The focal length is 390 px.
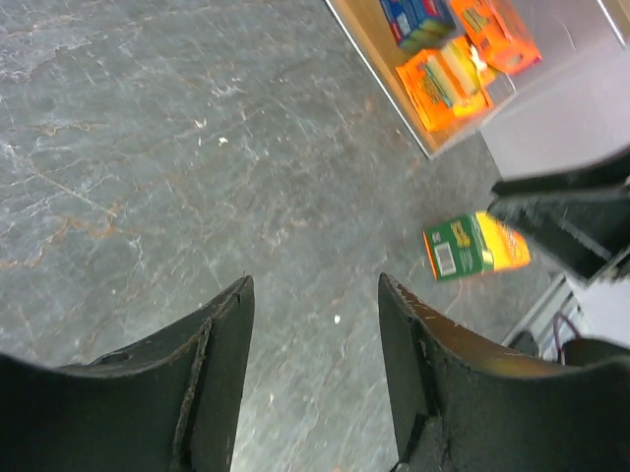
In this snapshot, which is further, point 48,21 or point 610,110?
point 610,110

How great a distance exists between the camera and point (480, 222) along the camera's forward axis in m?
0.454

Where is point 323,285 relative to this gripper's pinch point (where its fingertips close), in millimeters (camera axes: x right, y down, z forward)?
(5, 28, 231)

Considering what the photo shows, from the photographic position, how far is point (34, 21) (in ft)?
0.965

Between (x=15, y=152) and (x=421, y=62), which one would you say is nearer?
(x=15, y=152)

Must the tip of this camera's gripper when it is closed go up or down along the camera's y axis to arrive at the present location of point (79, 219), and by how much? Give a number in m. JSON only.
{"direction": "up", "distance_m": 0.032}

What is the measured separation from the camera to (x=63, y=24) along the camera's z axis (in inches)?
12.06

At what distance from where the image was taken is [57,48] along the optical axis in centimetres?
29.7

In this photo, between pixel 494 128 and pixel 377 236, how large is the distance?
1.335 ft

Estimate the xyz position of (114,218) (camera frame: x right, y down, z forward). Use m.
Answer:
(-0.154, -0.014, 0.286)

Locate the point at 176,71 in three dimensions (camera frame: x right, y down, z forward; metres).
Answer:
(-0.134, -0.153, 0.354)

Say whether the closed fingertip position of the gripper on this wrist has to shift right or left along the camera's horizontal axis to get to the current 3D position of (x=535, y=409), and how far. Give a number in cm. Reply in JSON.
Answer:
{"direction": "right", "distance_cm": 2.9}

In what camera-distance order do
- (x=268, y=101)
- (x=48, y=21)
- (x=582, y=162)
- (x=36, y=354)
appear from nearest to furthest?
(x=36, y=354) < (x=48, y=21) < (x=268, y=101) < (x=582, y=162)

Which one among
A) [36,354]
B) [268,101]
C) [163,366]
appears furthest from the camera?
[268,101]

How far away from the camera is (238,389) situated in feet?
0.393

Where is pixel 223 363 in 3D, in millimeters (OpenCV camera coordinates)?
(-25, 33, 101)

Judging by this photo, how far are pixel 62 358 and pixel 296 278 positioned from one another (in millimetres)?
190

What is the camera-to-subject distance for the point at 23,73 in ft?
0.913

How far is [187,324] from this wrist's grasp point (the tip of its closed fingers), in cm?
6.1

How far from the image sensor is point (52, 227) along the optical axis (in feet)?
0.857

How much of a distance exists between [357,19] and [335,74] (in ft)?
0.362

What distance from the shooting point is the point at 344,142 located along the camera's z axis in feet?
1.507

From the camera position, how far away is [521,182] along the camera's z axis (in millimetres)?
322

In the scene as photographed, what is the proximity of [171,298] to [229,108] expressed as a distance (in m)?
0.193

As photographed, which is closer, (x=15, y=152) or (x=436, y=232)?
(x=15, y=152)

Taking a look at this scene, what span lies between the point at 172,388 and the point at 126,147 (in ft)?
0.950

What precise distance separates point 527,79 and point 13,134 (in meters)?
0.698
